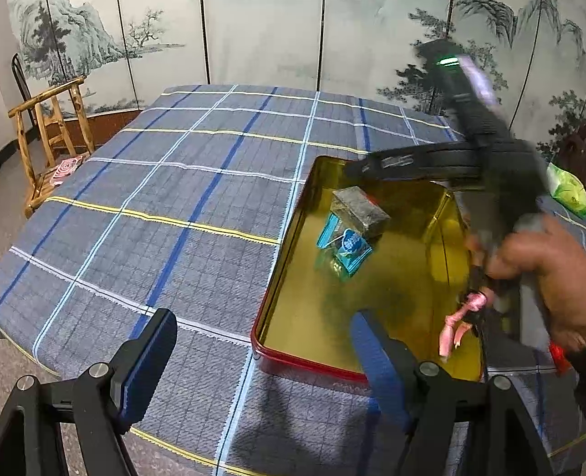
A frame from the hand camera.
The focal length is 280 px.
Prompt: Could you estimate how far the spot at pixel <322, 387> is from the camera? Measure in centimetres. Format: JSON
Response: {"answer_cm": 19}

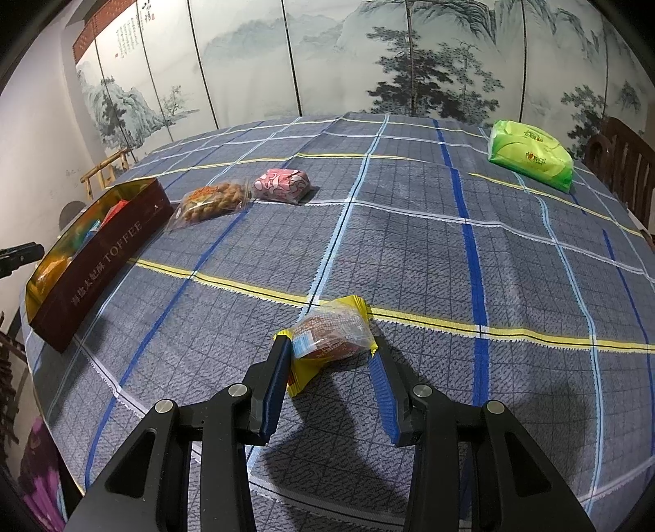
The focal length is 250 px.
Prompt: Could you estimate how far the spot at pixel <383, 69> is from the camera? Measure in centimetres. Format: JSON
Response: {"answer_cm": 71}

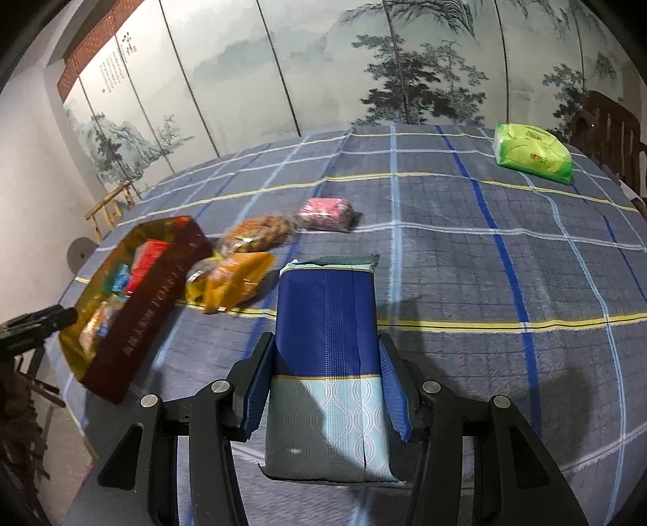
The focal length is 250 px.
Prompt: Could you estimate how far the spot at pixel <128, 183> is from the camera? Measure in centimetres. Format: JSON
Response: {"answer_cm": 107}

